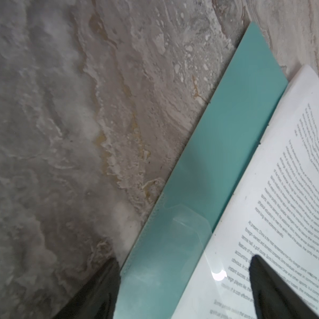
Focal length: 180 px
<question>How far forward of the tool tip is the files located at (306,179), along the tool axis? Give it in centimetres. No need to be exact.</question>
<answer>11</answer>
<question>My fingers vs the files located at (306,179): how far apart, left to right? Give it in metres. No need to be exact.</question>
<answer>right: 0.14</answer>
